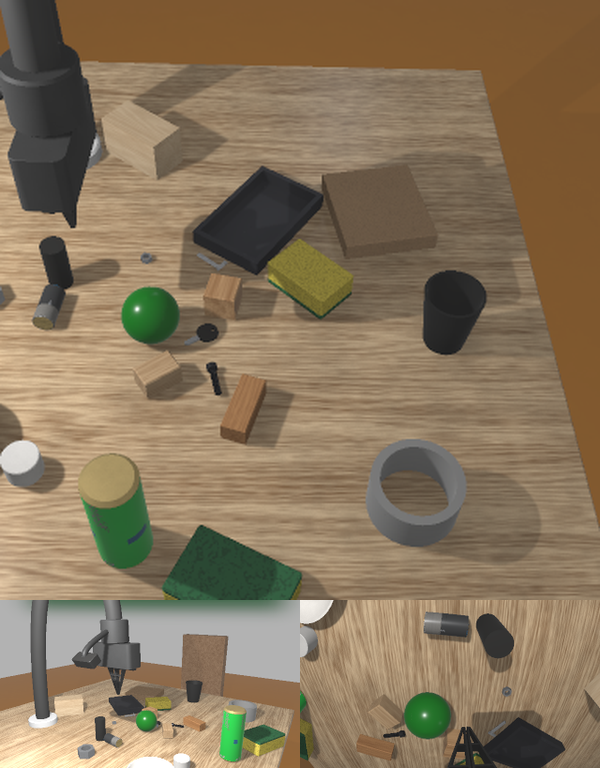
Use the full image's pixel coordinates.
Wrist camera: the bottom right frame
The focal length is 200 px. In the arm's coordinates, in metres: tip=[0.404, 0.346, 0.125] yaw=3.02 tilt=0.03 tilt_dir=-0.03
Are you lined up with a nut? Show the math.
Nut: pixel (507, 693)
Going straight down, the gripper lands at: (458, 654)
Gap right in the picture ≈ 0.076 m
Gap up in the picture ≈ -0.061 m
Picture right, in the arm's axes = (cos(yaw), sin(yaw)) = (cos(3.02), sin(3.02)) = (-0.993, 0.121)
Picture up, in the arm's axes = (-sin(yaw), cos(yaw)) = (-0.121, -0.993)
Move = gap right * picture right + gap up * picture up = 0.076 * (-0.993, 0.121) + (-0.061) * (-0.121, -0.993) = (-0.068, 0.070) m
New position = tip + move = (0.404, 0.346) + (-0.068, 0.070) = (0.336, 0.416) m
Length of the move = sqrt((-0.068)^2 + 0.070^2) = 0.098 m
Lined up (within 0.02 m)? 0.098 >= 0.02, so no
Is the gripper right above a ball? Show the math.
Ball: pixel (427, 715)
Going straight down, the gripper lands at: (458, 654)
Gap right in the picture ≈ -0.038 m
Gap up in the picture ≈ -0.057 m
Picture right, in the arm's axes = (cos(yaw), sin(yaw)) = (cos(3.02), sin(3.02)) = (-0.993, 0.121)
Picture up, in the arm's axes = (-sin(yaw), cos(yaw)) = (-0.121, -0.993)
Move = gap right * picture right + gap up * picture up = -0.038 * (-0.993, 0.121) + (-0.057) * (-0.121, -0.993) = (0.045, 0.052) m
New position = tip + move = (0.404, 0.346) + (0.045, 0.052) = (0.449, 0.398) m
Length of the move = sqrt(0.045^2 + 0.052^2) = 0.069 m
Lined up (within 0.02 m)? 0.069 >= 0.02, so no
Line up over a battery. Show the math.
Battery: pixel (446, 624)
Going straight down, the gripper lands at: (458, 654)
Gap right in the picture ≈ -0.017 m
Gap up in the picture ≈ 0.048 m
Picture right, in the arm's axes = (cos(yaw), sin(yaw)) = (cos(3.02), sin(3.02)) = (-0.993, 0.121)
Picture up, in the arm's axes = (-sin(yaw), cos(yaw)) = (-0.121, -0.993)
Move = gap right * picture right + gap up * picture up = -0.017 * (-0.993, 0.121) + 0.048 * (-0.121, -0.993) = (0.011, -0.050) m
New position = tip + move = (0.404, 0.346) + (0.011, -0.050) = (0.415, 0.296) m
Length of the move = sqrt(0.011^2 + (-0.050)^2) = 0.051 m
Already lined up (within 0.02 m)? 0.051 >= 0.02, so no
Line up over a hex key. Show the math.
Hex key: pixel (496, 728)
Going straight down, the gripper lands at: (458, 654)
Gap right in the picture ≈ 0.072 m
Gap up in the picture ≈ -0.135 m
Picture right, in the arm's axes = (cos(yaw), sin(yaw)) = (cos(3.02), sin(3.02)) = (-0.993, 0.121)
Picture up, in the arm's axes = (-sin(yaw), cos(yaw)) = (-0.121, -0.993)
Move = gap right * picture right + gap up * picture up = 0.072 * (-0.993, 0.121) + (-0.135) * (-0.121, -0.993) = (-0.055, 0.143) m
New position = tip + move = (0.404, 0.346) + (-0.055, 0.143) = (0.349, 0.489) m
Length of the move = sqrt((-0.055)^2 + 0.143^2) = 0.153 m
Already lined up (within 0.02 m)? 0.153 >= 0.02, so no
